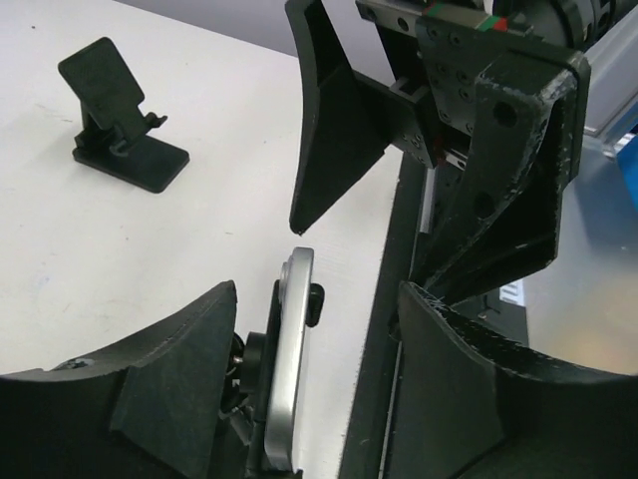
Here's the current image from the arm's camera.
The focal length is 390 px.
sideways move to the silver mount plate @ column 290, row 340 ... Left 1.0 cm
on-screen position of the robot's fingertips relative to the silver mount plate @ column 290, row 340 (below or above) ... Above
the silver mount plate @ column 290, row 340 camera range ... 14.8 cm
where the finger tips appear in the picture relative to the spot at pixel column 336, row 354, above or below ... Above
